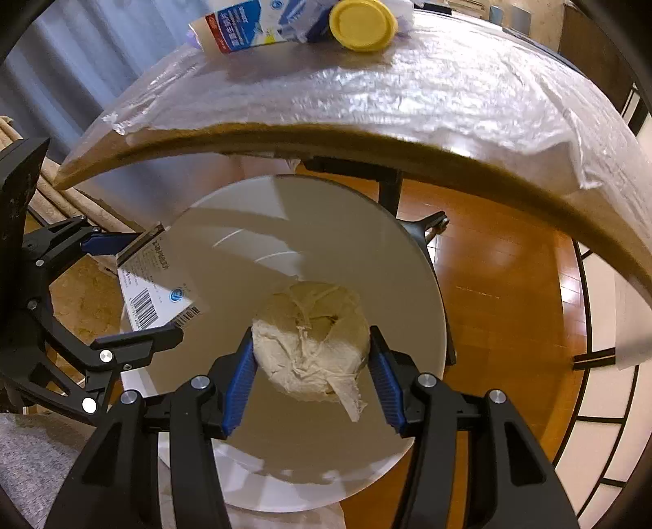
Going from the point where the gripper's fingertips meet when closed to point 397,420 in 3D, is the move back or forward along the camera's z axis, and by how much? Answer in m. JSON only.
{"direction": "back", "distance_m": 0.066}

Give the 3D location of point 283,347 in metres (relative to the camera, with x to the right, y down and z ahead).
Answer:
(-0.013, 0.030, 0.101)

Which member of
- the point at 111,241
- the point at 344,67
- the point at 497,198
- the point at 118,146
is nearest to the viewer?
the point at 497,198

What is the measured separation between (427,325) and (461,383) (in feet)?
2.75

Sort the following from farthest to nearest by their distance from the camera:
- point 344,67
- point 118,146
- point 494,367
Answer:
point 494,367, point 118,146, point 344,67

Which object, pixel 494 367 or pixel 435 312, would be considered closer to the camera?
pixel 435 312

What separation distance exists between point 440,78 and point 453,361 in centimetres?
88.1

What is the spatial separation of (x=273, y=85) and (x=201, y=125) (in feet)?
0.12

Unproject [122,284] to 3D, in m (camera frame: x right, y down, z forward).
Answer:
(-0.123, 0.006, 0.128)

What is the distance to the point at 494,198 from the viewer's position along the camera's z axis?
6.2 cm

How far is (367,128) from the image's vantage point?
6.4cm

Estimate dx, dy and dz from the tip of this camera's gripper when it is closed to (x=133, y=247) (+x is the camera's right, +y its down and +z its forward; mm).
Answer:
(-129, -56, 16)

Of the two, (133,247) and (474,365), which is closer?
(133,247)

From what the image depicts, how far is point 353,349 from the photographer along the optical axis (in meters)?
0.10

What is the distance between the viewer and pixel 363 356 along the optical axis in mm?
99

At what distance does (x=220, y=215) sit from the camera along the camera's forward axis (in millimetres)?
217

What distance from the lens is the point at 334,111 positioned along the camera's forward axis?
69 mm

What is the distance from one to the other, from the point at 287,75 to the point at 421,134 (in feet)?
0.23

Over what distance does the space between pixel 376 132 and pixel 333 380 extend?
0.294 ft

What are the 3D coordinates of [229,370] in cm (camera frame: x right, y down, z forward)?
(-3.1, 3.5, 8.3)

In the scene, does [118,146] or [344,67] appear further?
[118,146]

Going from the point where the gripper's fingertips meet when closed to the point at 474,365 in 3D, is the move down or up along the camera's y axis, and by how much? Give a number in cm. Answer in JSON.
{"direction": "down", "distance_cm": 29.5}

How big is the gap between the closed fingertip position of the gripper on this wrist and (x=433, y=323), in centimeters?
7.3

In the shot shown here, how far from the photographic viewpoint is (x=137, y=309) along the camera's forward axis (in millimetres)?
118

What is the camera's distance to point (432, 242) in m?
0.95

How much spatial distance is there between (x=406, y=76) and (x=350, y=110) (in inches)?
1.46

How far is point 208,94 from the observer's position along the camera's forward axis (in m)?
0.09
